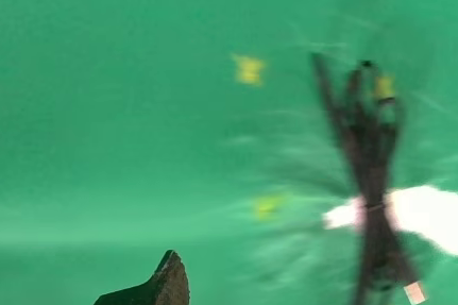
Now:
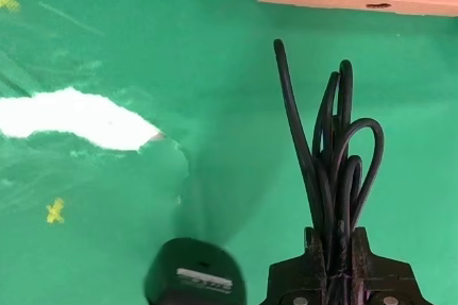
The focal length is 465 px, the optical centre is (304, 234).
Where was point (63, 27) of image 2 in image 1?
[431, 117]
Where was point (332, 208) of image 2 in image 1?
moved
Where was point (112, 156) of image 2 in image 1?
[453, 264]
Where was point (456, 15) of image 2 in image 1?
out of view
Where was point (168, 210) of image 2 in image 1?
out of view
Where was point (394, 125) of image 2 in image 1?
out of view
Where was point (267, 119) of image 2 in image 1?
out of view
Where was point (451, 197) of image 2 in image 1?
out of view
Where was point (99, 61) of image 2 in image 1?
out of view
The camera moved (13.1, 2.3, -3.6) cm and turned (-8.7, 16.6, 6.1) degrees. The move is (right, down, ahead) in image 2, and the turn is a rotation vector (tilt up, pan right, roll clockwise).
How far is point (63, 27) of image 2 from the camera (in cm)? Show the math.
Match in image 1: (431, 117)
Lens distortion: small
Corrected for the turn = (431, 117) rotated by (8.7, -16.6, -6.1) degrees = (279, 37)
Disparity in x = 279 - 63 = 216 px
Pixels from centre = 279 - 304 = -25 px
Depth = (focal length × move right - pixels from centre × move ahead) / disparity = (465 × 13.1 - (-25) × (-3.6)) / 216 = (6091.5 - 90) / 216 = 6001.5 / 216 = 27.8 cm
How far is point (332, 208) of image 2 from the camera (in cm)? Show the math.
Match in image 1: it moved, so can't triangulate
Estimated depth ≈ 14.8 cm
